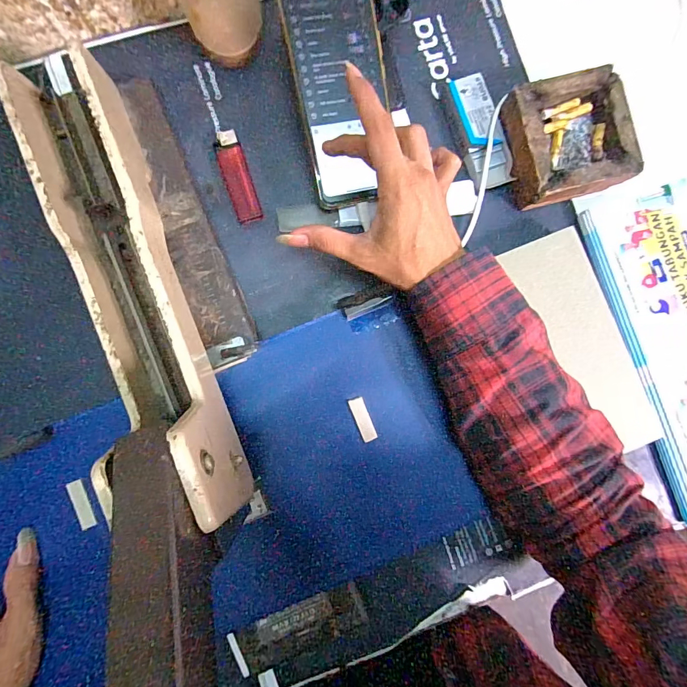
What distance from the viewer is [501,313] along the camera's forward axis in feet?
0.92

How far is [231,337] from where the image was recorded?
1.053ft

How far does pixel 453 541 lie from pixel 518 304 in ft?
0.72

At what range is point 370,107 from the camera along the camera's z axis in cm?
25.7

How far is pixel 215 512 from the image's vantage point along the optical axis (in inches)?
7.65

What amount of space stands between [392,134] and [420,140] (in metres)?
0.04

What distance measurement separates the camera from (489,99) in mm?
358

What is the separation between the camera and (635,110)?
375mm

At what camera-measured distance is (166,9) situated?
1.184 feet

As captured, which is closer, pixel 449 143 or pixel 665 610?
pixel 665 610

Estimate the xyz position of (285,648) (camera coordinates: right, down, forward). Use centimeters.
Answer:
(-4.8, 25.3, 32.2)

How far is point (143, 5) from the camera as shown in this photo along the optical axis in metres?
0.35

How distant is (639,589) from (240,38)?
49.6cm

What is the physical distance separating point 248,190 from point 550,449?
32.3 cm

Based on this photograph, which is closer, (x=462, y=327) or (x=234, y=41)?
(x=462, y=327)

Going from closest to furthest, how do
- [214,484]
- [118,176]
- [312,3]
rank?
[214,484] < [118,176] < [312,3]

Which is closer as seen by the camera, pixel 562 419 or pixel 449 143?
pixel 562 419

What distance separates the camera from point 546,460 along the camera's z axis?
10.82 inches

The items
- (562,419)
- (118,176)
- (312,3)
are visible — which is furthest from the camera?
(312,3)

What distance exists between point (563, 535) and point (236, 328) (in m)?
0.29

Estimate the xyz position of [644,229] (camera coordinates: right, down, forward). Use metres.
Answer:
(0.282, -0.107, 0.364)

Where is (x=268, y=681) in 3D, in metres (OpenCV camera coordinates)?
(-0.065, 0.290, 0.334)

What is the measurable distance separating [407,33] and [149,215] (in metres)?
0.30
